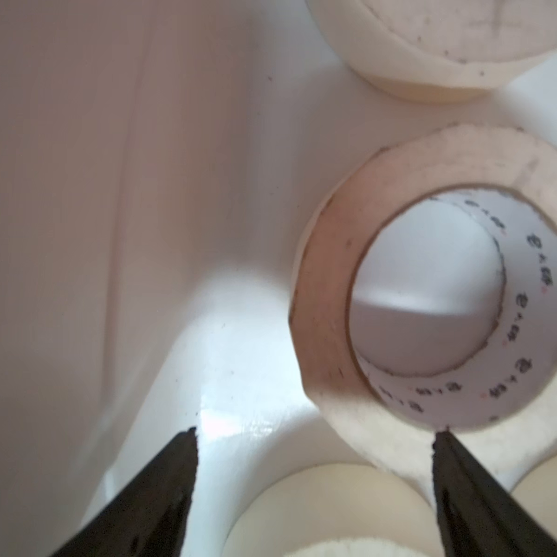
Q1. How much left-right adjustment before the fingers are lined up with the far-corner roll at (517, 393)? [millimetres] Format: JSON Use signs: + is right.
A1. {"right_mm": 77}

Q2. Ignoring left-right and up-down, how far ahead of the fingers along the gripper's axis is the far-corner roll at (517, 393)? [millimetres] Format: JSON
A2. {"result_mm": 21}

